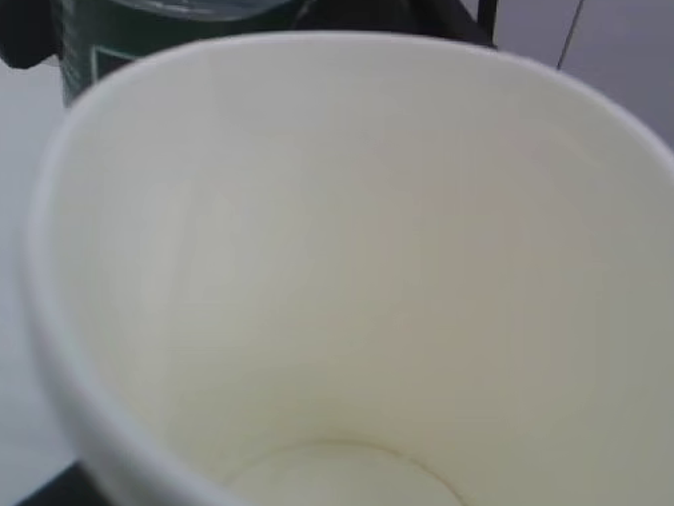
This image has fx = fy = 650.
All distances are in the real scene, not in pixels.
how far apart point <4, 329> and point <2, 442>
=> 8.9 cm
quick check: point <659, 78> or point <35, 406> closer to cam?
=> Point <35, 406>
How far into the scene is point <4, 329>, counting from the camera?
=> 41.1 cm
